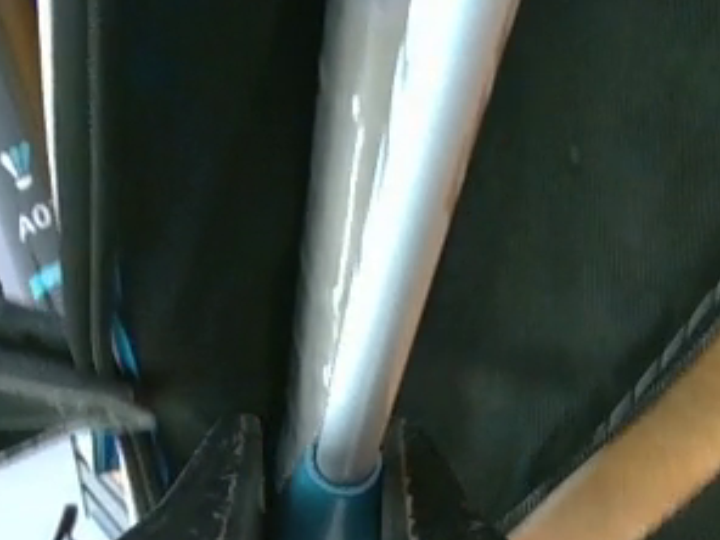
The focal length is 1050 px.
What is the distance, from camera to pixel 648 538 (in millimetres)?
240

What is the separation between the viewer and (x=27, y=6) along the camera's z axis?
677mm

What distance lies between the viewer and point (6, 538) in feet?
2.964

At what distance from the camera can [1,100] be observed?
63.3 cm

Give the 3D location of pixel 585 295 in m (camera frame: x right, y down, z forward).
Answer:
(0.048, 0.006, 0.226)

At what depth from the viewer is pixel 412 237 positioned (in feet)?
0.329

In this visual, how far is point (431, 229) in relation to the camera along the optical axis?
100 millimetres

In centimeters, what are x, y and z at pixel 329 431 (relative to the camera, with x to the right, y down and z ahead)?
(-0.4, 1.8, 11.8)

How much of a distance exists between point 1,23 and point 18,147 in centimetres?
10.0

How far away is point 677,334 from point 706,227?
0.025 meters

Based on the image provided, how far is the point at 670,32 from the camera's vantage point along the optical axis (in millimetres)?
195

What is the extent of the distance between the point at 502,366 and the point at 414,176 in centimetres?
15.5

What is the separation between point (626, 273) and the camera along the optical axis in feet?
0.713

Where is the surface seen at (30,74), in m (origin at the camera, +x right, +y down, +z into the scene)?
(-0.204, -0.121, 0.644)

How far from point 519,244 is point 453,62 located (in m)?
0.146

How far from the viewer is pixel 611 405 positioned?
0.758 ft

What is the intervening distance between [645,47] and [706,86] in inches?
0.57
